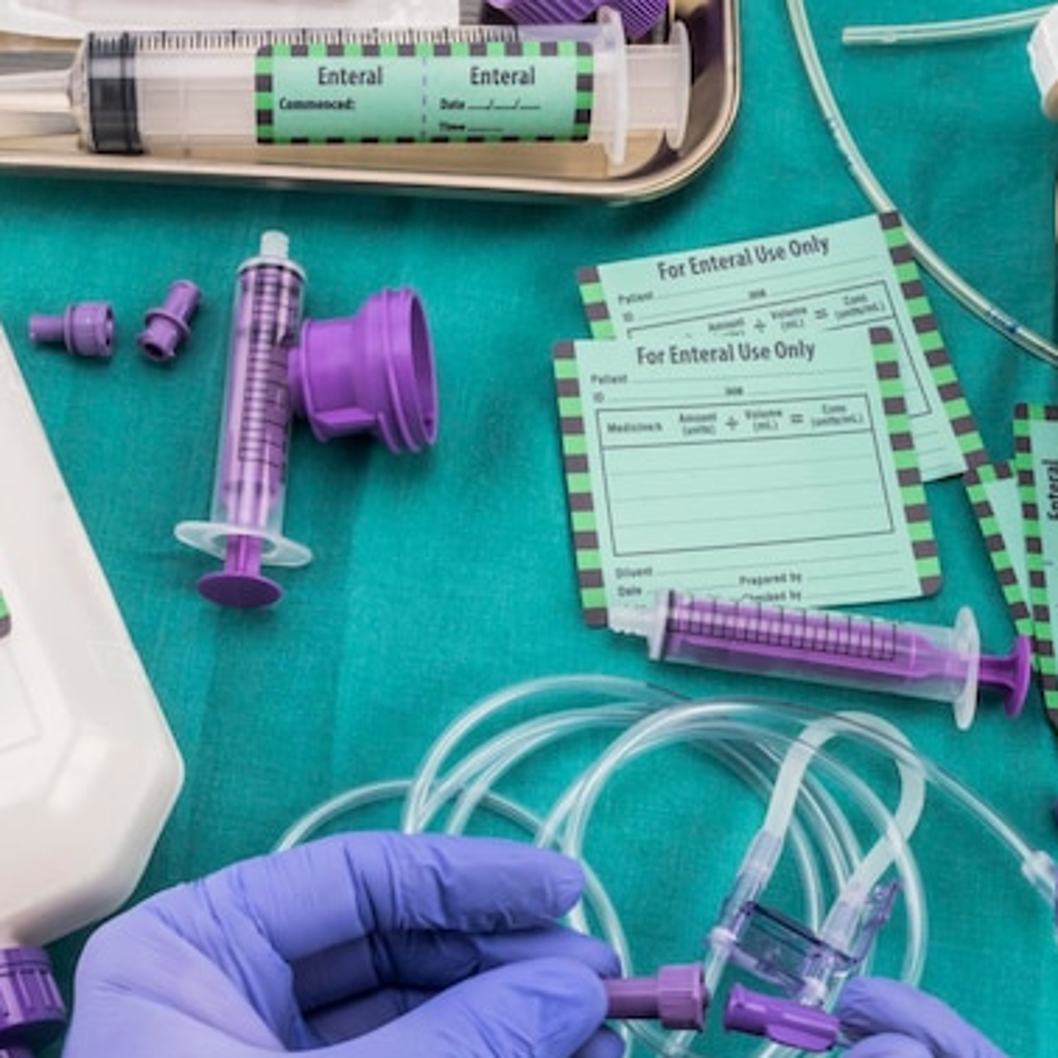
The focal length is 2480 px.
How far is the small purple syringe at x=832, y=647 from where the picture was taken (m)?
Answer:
The small purple syringe at x=832, y=647 sits about 0.664 m away.
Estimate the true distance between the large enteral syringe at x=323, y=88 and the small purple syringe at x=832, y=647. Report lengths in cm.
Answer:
Approximately 21.1 cm.
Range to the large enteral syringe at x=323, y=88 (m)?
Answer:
0.696 m or so.
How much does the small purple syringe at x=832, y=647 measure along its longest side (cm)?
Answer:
I make the small purple syringe at x=832, y=647 about 11.4 cm.
